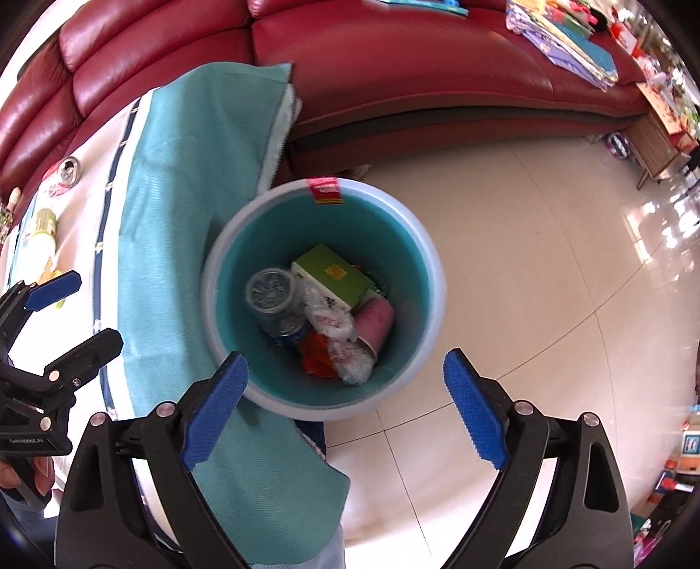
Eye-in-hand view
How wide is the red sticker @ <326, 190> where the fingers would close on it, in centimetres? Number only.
3.1
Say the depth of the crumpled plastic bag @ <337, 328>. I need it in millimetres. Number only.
287
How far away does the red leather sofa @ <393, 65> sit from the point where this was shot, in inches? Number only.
14.6
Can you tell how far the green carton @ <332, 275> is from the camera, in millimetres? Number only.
345
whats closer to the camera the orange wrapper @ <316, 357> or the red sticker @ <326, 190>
red sticker
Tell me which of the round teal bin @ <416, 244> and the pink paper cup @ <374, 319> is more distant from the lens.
pink paper cup
